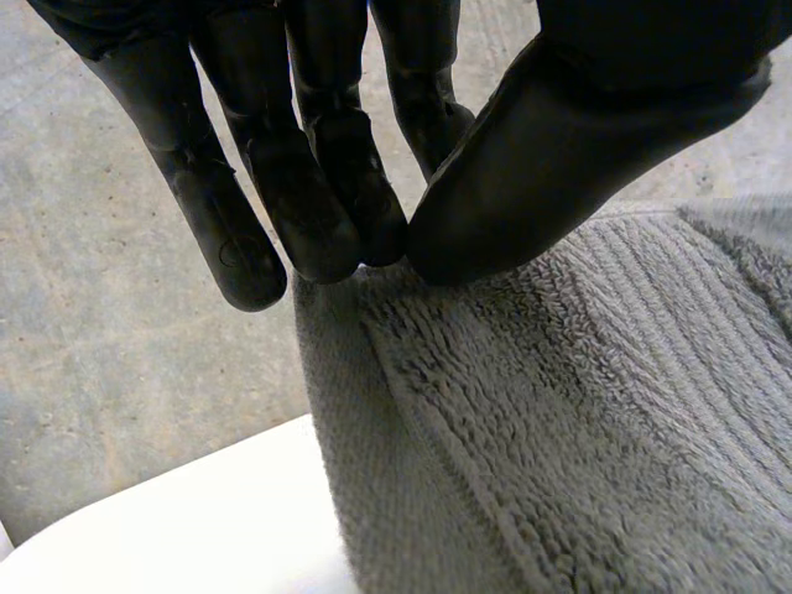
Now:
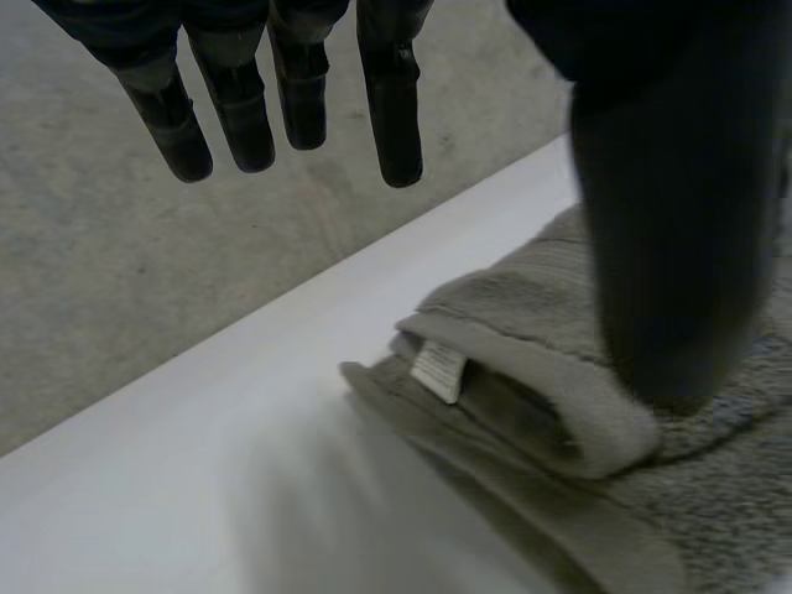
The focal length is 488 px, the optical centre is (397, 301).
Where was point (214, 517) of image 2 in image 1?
out of view
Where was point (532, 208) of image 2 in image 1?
out of view
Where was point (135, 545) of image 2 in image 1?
out of view
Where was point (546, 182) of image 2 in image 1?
out of view
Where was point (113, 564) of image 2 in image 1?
out of view
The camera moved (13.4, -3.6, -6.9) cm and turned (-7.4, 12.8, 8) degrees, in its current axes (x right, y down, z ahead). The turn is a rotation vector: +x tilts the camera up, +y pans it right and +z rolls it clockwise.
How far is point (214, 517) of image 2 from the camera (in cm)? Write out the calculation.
Same point in image 1: out of view, so can't triangulate
Depth: about 30.5 cm
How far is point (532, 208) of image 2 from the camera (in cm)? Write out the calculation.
Same point in image 1: out of view, so can't triangulate
Depth: about 55.8 cm
